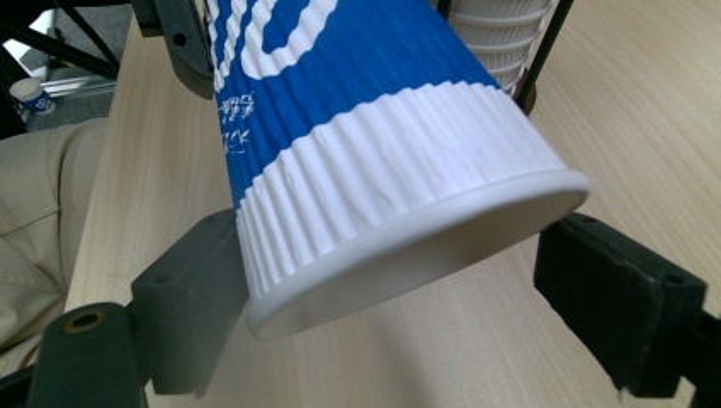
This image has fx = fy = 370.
Q: How far back from the lens is the surface at [235, 249]? Answer in inches.
A: 3.3 inches or so.
Q: distance from the surface at [407, 89] to the surface at [70, 170]? Answer in inches.
A: Approximately 14.2 inches.
Q: How far back from the lens is the surface at [70, 170]? Answer in inches.
A: That's 12.5 inches.
Q: How far into the scene is the surface at [237, 58], counting from the camera? Answer in inches.
A: Looks like 3.2 inches.
Q: From where this photo was taken, how far away is the surface at [26, 75]? Answer in inches.
A: The surface at [26, 75] sits about 46.1 inches away.
Q: I'd like to know the distance between the surface at [118, 36] and the surface at [237, 58]. Answer in inches.
A: About 66.8 inches apart.
Q: Estimate the camera's range to the surface at [407, 89]. Answer in inches.
A: It's 2.6 inches away.
Q: Measure the surface at [235, 249] to the surface at [140, 128], straight line. Answer in inches.
A: Somewhere around 8.2 inches.
